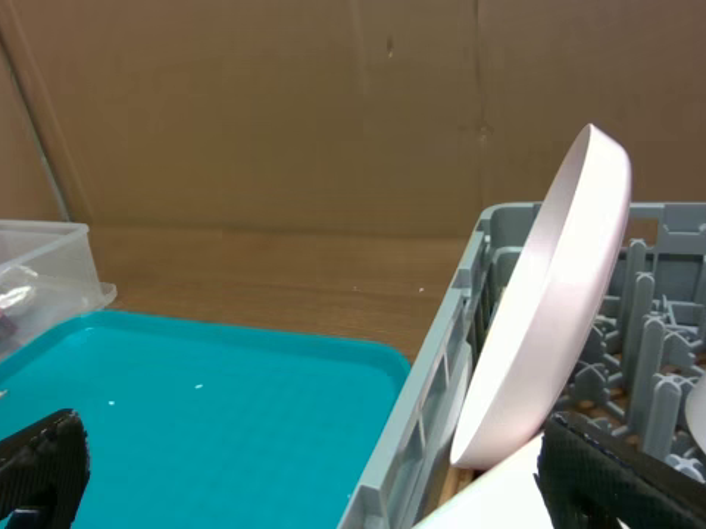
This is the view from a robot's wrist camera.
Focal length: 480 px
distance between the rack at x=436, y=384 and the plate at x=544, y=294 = 105 mm
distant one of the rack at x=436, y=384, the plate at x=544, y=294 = The rack
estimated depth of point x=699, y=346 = 374 mm
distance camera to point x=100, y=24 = 723 mm
